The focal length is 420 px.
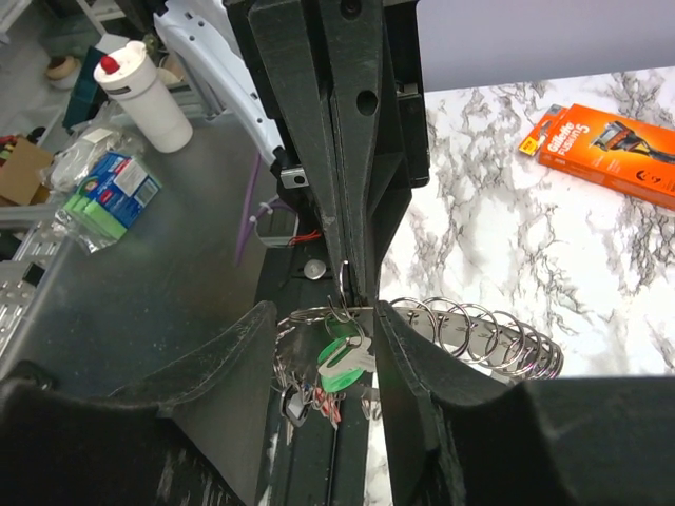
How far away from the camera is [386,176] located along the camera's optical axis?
18.1 centimetres

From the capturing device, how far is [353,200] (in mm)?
159

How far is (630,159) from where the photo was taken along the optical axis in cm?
50.9

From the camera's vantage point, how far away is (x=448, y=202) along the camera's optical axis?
56.3cm

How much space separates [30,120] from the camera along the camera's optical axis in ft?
7.474

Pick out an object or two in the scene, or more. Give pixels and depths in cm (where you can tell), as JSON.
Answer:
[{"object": "keyring", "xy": [480, 335]}, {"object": "keys", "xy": [343, 365], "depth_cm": 17.7}]

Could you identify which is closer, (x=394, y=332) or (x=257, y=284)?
(x=394, y=332)

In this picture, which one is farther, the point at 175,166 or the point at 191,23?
the point at 175,166

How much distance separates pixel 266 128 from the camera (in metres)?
0.456

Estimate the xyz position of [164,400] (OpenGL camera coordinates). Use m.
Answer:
(-0.028, -0.023, -0.066)

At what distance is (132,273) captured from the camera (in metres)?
0.622

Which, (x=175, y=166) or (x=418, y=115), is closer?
(x=418, y=115)

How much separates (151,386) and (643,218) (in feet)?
1.900

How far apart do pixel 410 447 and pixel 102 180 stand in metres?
0.691

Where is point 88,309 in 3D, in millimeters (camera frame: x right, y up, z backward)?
(-372, -80, -605)

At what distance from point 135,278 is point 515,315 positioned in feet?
1.724

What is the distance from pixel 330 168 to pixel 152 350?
1.583 ft

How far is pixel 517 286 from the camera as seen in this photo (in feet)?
1.580
